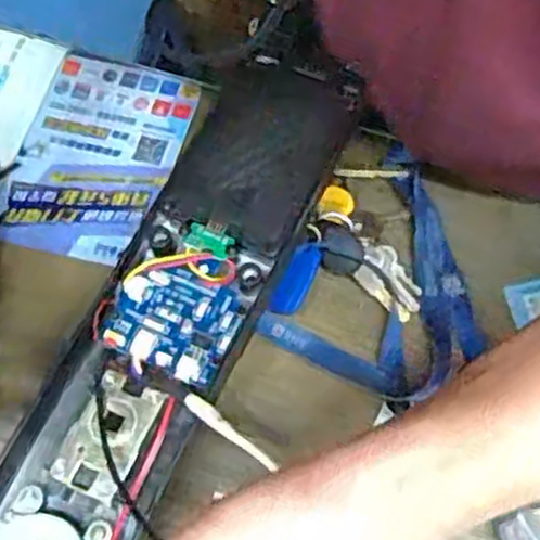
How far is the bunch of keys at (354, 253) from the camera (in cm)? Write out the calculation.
Edge pixels: (270, 298), (419, 298)
Physical size ~ 8.1 cm
Size in the image = 419 - 270 = 149 px
Focal length ~ 820 px
Distance = focal length * physical size / size in the image = 820 * 8.1 / 149 = 44.6 cm
